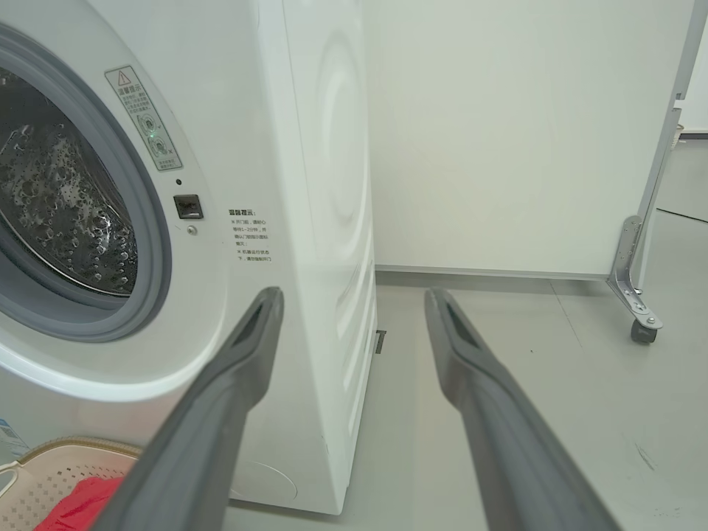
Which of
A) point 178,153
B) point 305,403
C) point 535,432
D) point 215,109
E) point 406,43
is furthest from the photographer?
point 406,43

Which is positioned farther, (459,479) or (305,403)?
(459,479)

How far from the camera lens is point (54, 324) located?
403 millimetres

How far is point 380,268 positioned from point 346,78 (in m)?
0.59

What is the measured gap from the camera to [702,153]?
221.2cm

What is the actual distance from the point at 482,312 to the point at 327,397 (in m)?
0.64

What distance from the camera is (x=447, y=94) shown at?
77.9 centimetres

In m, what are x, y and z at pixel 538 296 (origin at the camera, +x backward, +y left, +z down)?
(-0.974, -0.485, 0.082)

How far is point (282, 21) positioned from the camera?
0.847 feet

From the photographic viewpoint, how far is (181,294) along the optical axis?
0.35 m

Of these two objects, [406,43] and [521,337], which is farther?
[521,337]

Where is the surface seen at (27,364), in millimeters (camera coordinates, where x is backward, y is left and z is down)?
(-442, 435, 131)

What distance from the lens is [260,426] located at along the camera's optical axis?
15.81 inches

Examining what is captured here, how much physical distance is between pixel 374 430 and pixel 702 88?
10.402 feet

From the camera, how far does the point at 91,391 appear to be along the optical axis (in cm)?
42.8

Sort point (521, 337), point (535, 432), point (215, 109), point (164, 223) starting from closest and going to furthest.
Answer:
point (535, 432) < point (215, 109) < point (164, 223) < point (521, 337)

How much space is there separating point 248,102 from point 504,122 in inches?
27.04

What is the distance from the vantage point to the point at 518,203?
859 millimetres

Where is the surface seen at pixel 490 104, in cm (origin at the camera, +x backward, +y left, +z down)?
(-77.3, -27.7, -33.1)

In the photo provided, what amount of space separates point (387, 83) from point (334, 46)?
0.41m

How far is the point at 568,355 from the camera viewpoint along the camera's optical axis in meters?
0.77

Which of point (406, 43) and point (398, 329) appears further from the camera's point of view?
point (398, 329)

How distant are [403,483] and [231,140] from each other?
0.54 meters
